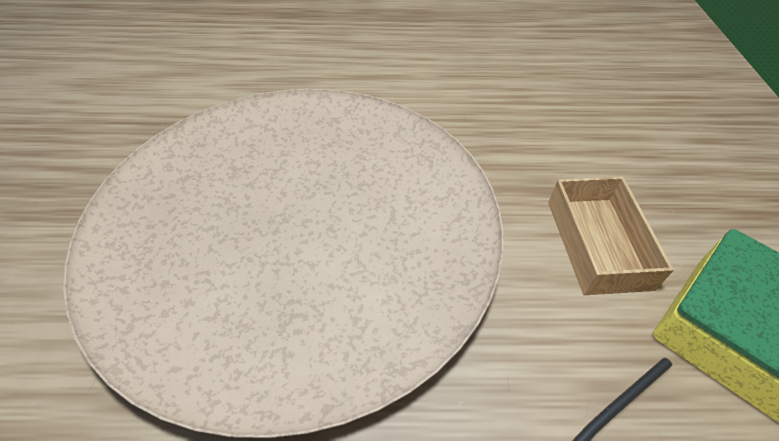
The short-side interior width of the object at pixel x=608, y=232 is 4.1cm.
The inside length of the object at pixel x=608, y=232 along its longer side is 7.0cm.
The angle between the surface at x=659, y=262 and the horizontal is 90°.
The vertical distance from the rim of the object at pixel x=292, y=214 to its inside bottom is 1.4cm.
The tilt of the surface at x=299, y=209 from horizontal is 0°.
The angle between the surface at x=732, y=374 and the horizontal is 90°.
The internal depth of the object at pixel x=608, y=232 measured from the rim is 2.1cm.
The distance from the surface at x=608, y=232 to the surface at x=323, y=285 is 18.9cm.
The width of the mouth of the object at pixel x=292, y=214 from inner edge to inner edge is 26.1cm.
